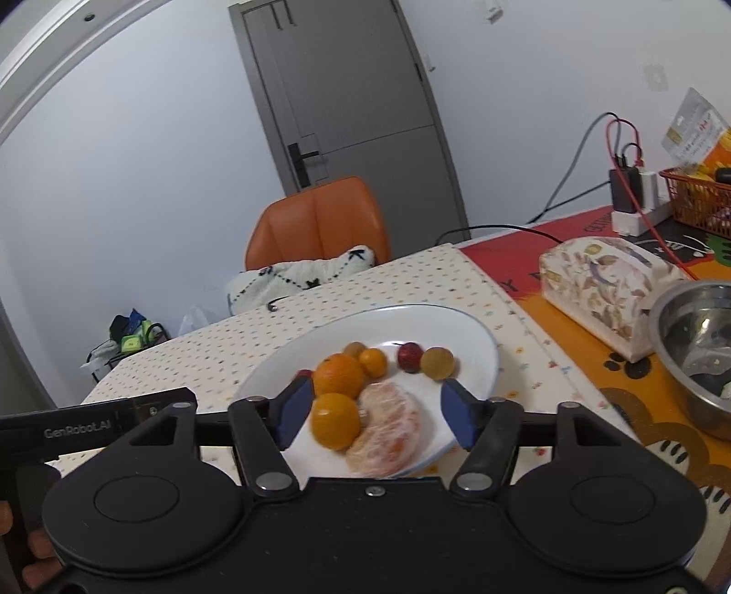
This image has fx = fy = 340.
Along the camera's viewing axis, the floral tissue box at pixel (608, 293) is 212mm out.
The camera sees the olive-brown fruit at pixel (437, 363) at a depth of 247mm.
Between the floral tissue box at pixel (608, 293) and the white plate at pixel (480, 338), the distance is 107mm.
